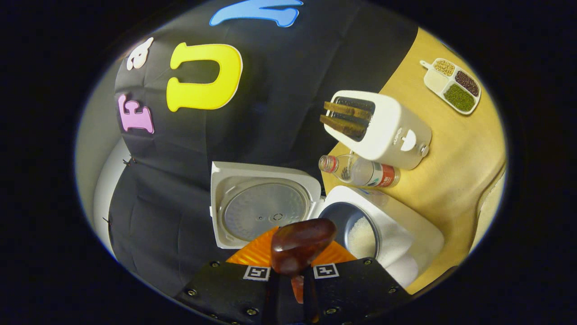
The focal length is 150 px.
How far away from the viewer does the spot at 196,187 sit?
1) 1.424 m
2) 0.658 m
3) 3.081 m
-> 2
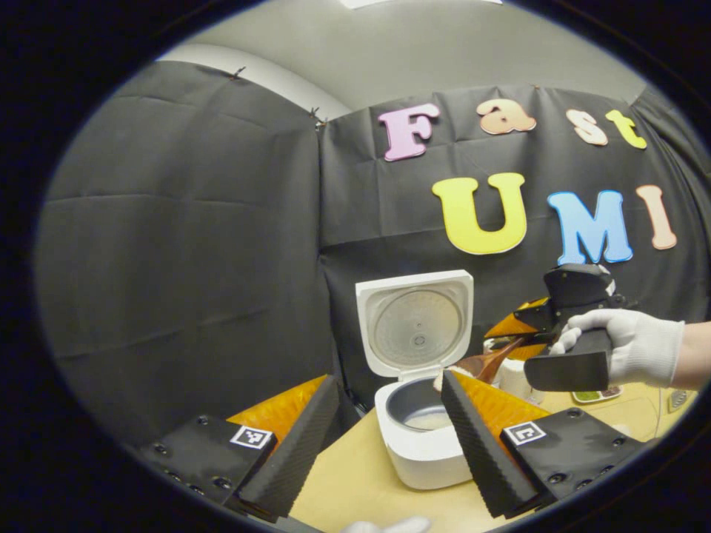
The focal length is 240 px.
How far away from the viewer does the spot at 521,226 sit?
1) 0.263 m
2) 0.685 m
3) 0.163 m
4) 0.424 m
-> 2
